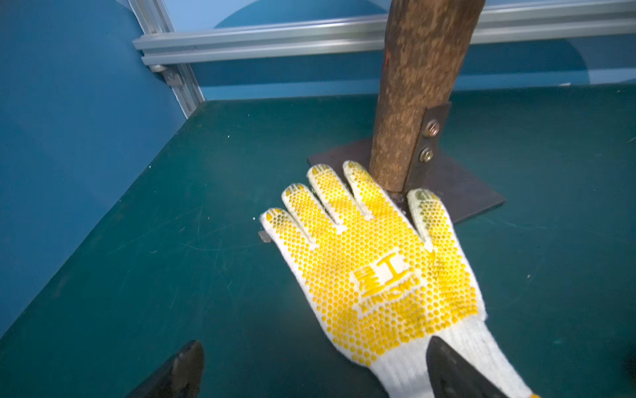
(1) hand lined up w/ the glove near x=371, y=268 to within 0.03 meters?
Solution: No.
(2) How far does the hand need to go straight ahead to be even with the glove near x=371, y=268?
Solution: About 0.065 meters.
